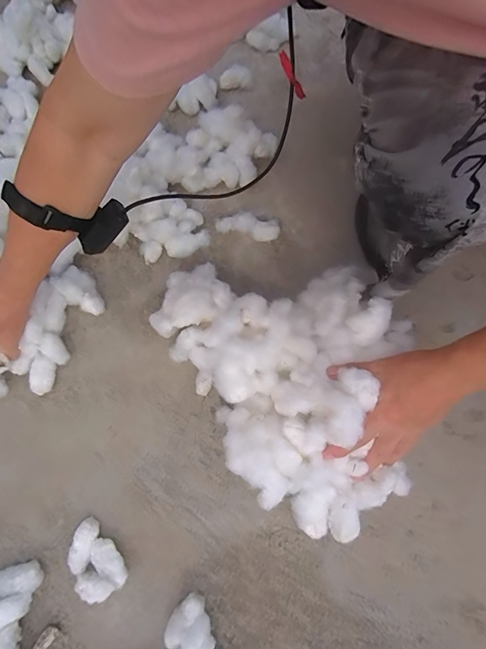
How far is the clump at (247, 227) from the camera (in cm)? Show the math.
Edges: (217, 220), (279, 235)
Physical size ≈ 9.8 cm
Size in the image = √((279 − 217)² + (235 − 220)²) = 64 px
Focal length ≈ 370 px
Depth = focal length × physical size ÷ size in the image = 370 × 9.8 ÷ 64 = 56.7 cm
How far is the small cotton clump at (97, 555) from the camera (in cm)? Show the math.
Edges: (76, 528), (121, 587)
Physical size ≈ 8.6 cm
Size in the image = √((121 − 76)² + (587 − 528)²) = 74 px
Depth = focal length × physical size ÷ size in the image = 370 × 8.6 ÷ 74 = 43.0 cm
